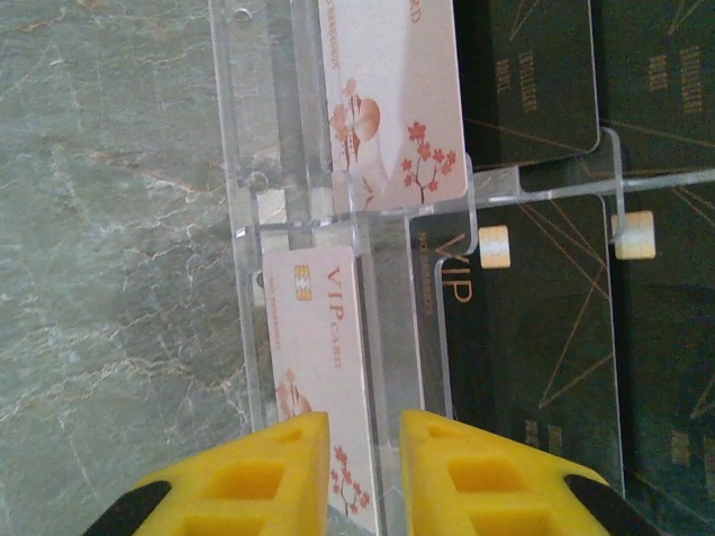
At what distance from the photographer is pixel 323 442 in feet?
0.27

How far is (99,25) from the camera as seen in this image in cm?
15.0

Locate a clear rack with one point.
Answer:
(291, 212)

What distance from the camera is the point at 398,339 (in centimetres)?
13.6

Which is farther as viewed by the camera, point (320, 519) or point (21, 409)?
point (21, 409)

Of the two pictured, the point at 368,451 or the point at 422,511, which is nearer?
the point at 422,511

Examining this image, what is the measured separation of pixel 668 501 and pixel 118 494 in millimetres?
167

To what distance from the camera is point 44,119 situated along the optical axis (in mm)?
145

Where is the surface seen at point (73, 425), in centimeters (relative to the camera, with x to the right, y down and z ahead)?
(-9.7, 5.4, 15.0)

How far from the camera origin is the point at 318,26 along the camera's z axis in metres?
0.17

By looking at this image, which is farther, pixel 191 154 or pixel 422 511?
pixel 191 154

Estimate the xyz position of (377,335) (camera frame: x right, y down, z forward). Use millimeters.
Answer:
(6, 20, 134)

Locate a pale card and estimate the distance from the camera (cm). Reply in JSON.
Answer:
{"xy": [314, 336], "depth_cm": 14.5}

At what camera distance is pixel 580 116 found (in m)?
0.10

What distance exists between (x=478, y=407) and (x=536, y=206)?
61mm

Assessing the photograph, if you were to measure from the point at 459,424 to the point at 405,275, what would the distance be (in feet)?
0.20

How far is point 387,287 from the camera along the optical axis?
136 millimetres

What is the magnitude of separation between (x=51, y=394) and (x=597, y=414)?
0.17 metres

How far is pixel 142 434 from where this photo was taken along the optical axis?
0.514ft
